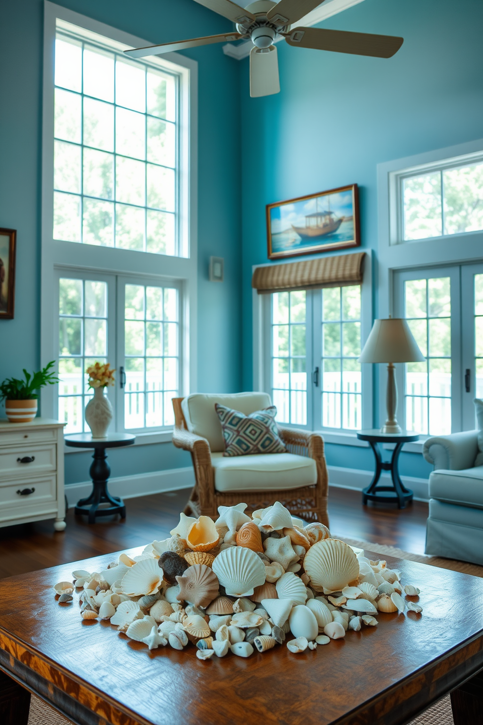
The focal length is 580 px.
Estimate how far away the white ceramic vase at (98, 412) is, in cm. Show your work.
Opposite edges: (98, 387), (98, 438)
Real span ≈ 35.5 cm
Apparent span = 438 − 387 = 51 px
Distance from the camera = focal length × real span ÷ apparent span = 580 × 35.5 ÷ 51 = 403.7 cm
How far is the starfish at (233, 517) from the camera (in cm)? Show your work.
Opposite edges: (216, 519), (251, 519)
Real span ≈ 8.5 cm
Apparent span = 251 − 216 = 35 px
Distance from the camera = focal length × real span ÷ apparent span = 580 × 8.5 ÷ 35 = 140.9 cm
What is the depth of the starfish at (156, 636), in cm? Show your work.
Opposite edges: (151, 627), (166, 644)
Real span ≈ 4.4 cm
Apparent span = √((166 − 151)² + (644 − 627)²) = 23 px
Distance from the camera = focal length × real span ÷ apparent span = 580 × 4.4 ÷ 23 = 111.0 cm
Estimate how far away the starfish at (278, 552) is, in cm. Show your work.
Opposite edges: (270, 537), (285, 569)
Real span ≈ 8.4 cm
Apparent span = √((285 − 270)² + (569 − 537)²) = 35 px
Distance from the camera = focal length × real span ÷ apparent span = 580 × 8.4 ÷ 35 = 139.2 cm
